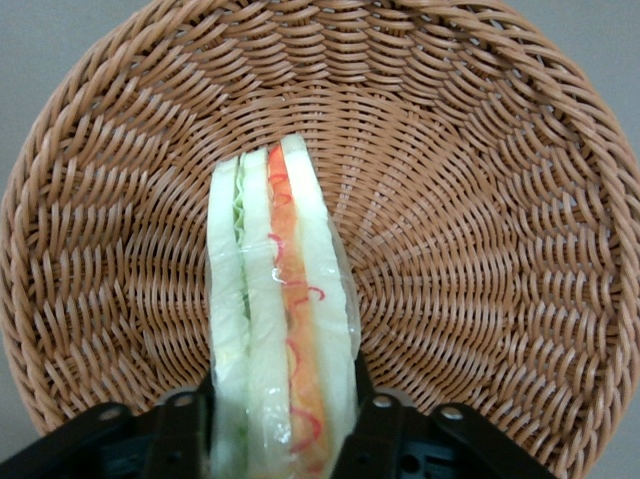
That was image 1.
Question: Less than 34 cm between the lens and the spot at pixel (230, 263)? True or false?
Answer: True

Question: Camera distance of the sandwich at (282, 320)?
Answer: Roughly 13.8 cm

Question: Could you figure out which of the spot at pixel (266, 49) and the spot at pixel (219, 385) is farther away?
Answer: The spot at pixel (266, 49)

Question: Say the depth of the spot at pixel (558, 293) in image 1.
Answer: Roughly 19.4 cm

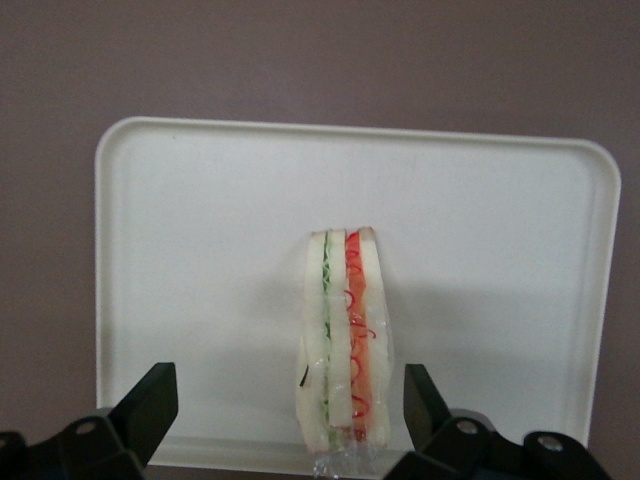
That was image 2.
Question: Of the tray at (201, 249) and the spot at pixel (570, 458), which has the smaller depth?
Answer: The spot at pixel (570, 458)

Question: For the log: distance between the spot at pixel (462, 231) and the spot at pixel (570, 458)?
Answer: Roughly 21.0 cm

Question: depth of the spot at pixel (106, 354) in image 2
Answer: Roughly 30.1 cm

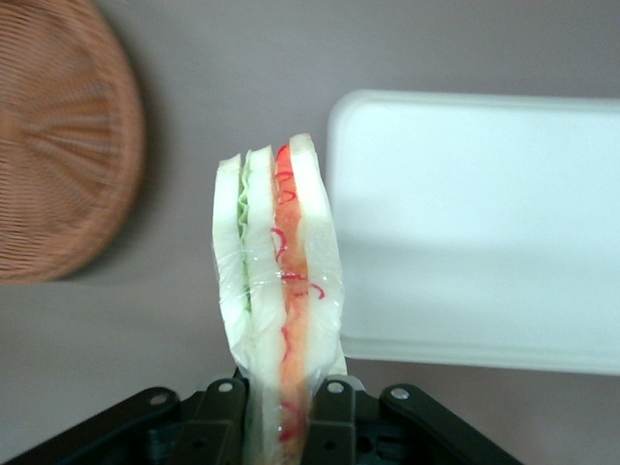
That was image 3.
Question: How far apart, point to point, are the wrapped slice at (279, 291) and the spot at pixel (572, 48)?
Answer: Roughly 37.0 cm

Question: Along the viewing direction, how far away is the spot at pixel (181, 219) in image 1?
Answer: Roughly 20.9 cm

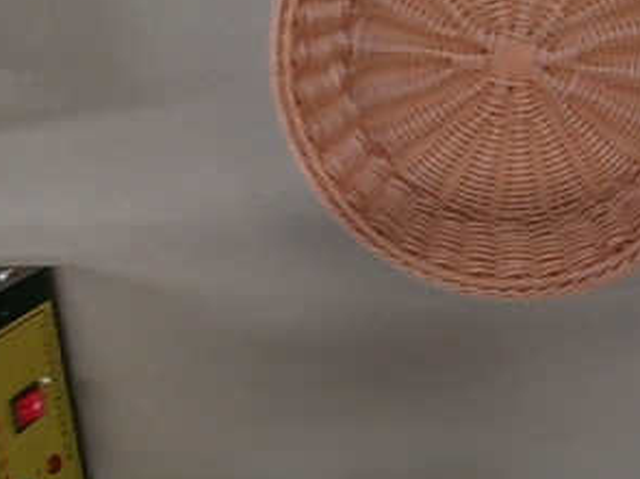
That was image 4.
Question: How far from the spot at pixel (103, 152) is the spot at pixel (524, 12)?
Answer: Roughly 31.0 cm

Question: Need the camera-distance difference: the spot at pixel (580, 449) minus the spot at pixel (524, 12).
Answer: Roughly 8.0 cm

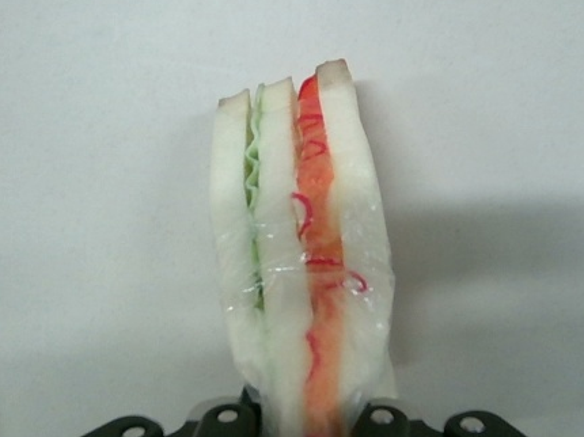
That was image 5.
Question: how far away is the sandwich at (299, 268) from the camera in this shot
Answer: Roughly 13.4 cm

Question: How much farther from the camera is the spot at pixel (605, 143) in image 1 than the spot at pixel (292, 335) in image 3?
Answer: 3.2 cm

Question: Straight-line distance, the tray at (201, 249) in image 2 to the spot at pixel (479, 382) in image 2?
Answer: Roughly 23.5 cm

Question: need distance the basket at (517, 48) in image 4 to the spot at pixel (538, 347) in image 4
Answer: Roughly 21.1 cm

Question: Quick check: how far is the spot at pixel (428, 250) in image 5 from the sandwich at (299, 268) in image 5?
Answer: Roughly 10.1 cm

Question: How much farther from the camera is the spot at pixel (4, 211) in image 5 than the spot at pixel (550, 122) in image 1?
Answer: 6.8 cm

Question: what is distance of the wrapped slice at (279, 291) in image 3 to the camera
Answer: Roughly 13.4 cm

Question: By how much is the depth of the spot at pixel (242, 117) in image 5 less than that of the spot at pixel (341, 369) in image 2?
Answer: 4.5 cm

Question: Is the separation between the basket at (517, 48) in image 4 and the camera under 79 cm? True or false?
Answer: True

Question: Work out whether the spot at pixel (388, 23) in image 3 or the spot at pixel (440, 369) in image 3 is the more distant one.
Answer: The spot at pixel (440, 369) in image 3

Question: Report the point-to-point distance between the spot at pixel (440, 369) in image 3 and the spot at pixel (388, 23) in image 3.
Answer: Roughly 35.1 cm

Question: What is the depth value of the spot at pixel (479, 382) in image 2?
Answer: Roughly 29.6 cm

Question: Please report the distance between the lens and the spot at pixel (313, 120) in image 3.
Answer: Roughly 36.0 cm

